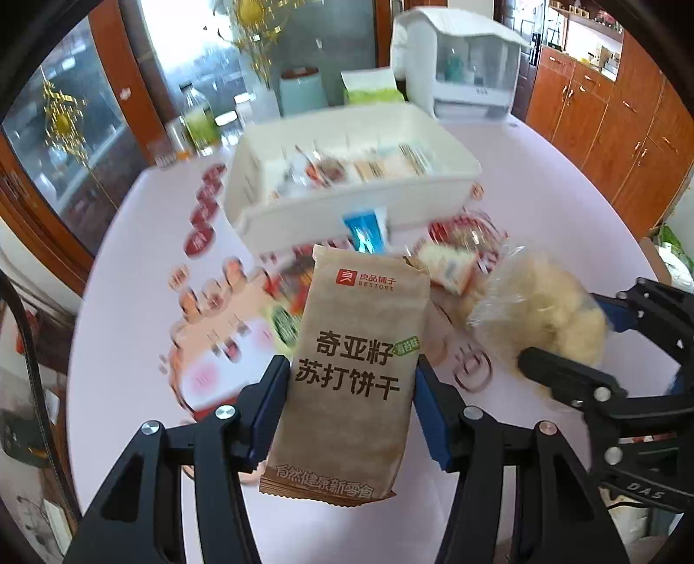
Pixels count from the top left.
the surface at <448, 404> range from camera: 8.3 cm
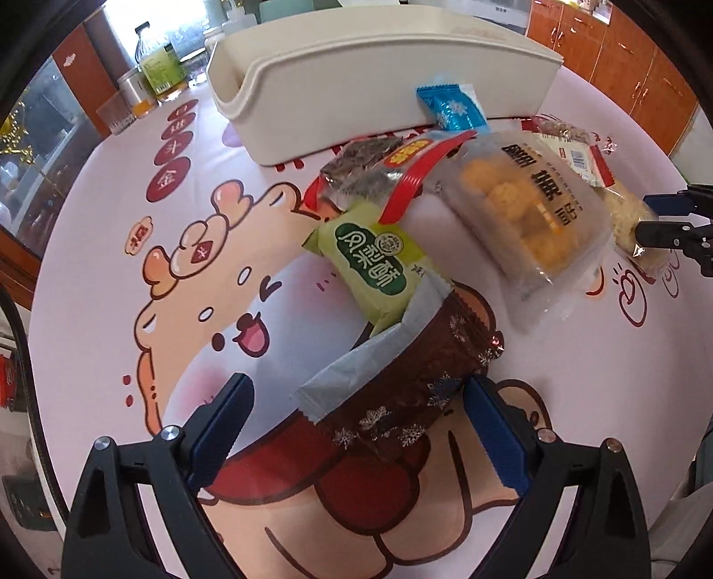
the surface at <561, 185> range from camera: 10.4 cm
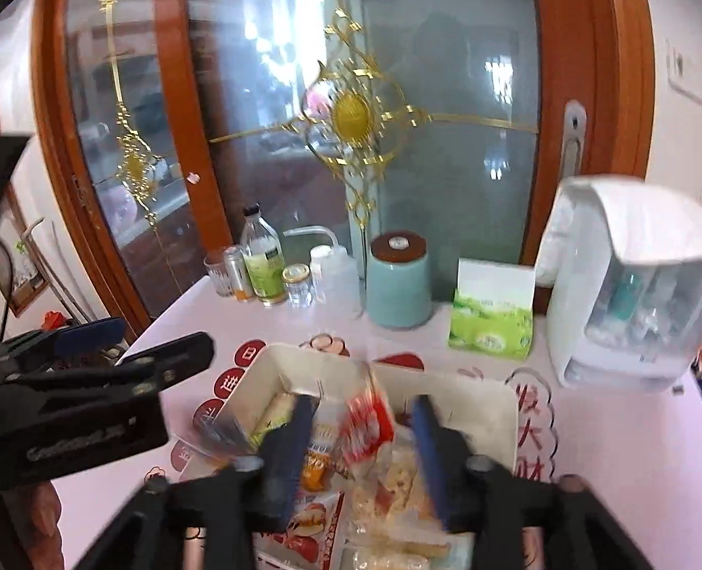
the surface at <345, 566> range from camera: 22.5 cm
